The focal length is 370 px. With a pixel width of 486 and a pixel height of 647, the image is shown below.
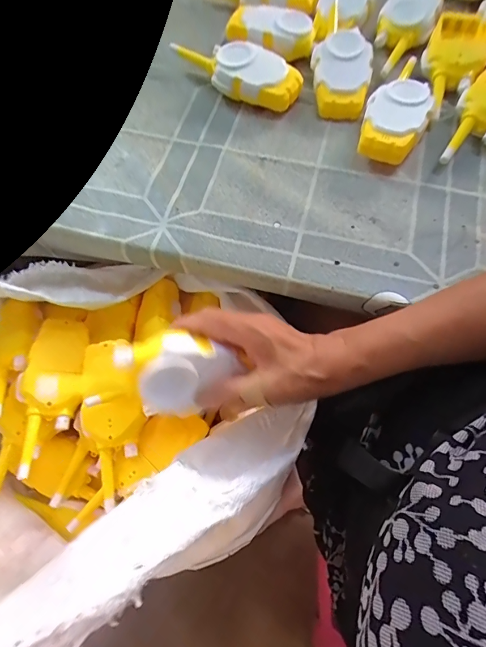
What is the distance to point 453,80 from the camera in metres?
0.39

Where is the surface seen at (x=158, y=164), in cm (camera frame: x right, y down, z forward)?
(-8.9, -16.8, 39.5)

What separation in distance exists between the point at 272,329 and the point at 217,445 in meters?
0.11

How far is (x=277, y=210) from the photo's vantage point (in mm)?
375

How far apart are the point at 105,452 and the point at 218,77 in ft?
1.36

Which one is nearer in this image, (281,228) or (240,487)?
(240,487)

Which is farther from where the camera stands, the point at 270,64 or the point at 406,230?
the point at 270,64

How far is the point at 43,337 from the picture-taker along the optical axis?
0.40 meters

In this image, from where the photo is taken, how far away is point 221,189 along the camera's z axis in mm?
386

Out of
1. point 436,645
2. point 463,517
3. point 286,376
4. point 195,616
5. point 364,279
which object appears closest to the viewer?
point 436,645

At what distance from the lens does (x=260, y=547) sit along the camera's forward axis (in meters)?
0.87

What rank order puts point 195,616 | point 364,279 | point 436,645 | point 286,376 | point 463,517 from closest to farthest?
1. point 436,645
2. point 463,517
3. point 286,376
4. point 364,279
5. point 195,616

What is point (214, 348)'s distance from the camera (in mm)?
290

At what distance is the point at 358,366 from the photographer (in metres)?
0.28

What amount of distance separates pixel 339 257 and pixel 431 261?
0.09m

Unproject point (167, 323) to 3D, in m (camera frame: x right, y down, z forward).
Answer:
(-0.085, 0.000, 0.420)

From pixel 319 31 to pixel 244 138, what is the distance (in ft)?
0.54

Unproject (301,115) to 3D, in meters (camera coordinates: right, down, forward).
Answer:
(0.065, -0.234, 0.420)

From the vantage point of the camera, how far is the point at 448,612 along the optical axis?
0.14 m

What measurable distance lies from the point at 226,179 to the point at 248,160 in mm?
34

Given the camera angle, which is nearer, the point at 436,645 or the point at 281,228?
the point at 436,645

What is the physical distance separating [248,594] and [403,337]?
819 millimetres

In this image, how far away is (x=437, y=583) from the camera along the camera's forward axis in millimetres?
153
